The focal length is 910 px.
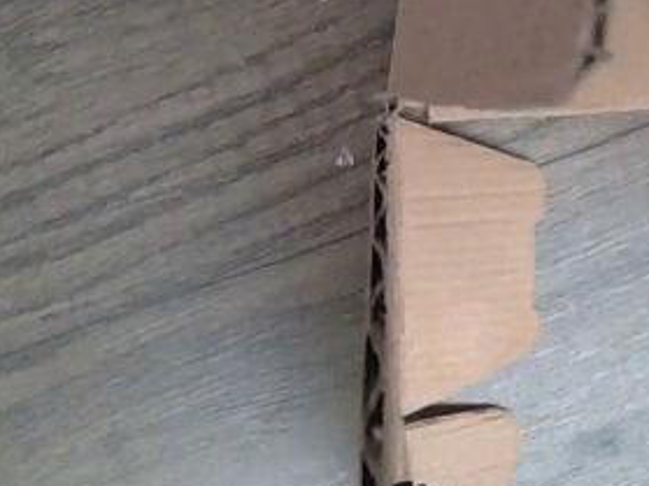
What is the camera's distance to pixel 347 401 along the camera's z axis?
0.910ft

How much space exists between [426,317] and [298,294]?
0.039m

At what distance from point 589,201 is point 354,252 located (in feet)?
0.243

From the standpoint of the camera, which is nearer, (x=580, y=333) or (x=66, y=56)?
(x=66, y=56)

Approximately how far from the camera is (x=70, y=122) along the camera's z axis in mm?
260

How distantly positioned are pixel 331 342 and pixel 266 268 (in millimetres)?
30

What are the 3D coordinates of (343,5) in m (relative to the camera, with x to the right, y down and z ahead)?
(0.006, -0.069, 0.261)

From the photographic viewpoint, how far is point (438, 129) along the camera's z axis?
0.268m

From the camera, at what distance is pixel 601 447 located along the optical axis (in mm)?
288

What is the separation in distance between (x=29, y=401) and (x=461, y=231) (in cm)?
13.5

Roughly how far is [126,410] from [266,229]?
0.221ft

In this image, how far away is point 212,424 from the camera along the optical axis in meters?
0.276

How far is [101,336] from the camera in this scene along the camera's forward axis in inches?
10.59

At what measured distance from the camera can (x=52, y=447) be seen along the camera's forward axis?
27.3cm

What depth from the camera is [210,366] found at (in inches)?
10.75

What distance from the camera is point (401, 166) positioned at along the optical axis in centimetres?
26.5

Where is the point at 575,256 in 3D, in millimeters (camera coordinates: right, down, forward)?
(78, 4, 278)

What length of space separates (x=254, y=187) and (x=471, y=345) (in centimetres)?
8.1

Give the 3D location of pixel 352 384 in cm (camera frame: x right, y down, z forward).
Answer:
(0.9, 4.2, 27.7)
